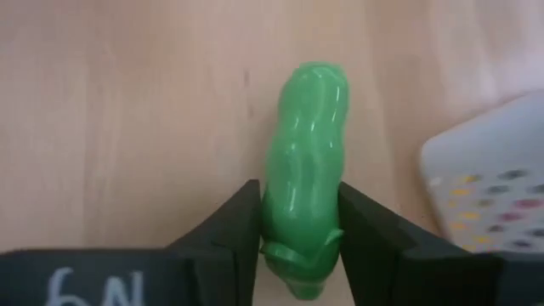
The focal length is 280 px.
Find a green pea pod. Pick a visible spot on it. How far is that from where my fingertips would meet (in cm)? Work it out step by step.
Where the fingertips would meet: pixel (297, 197), depth ≈ 10.9 cm
Green pea pod: pixel (303, 232), depth ≈ 9.2 cm
Forward = object depth - fingertip depth = 9.2 - 10.9 = -1.7 cm
Right of the fingertips ≈ 0.0 cm
Down from the fingertips ≈ 0.9 cm
Distance = √(forward² + right² + down²) = √((-1.7)² + 0.0² + 0.9²) = 1.9 cm
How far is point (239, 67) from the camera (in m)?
0.13
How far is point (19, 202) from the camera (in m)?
0.10
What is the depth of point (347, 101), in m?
0.11
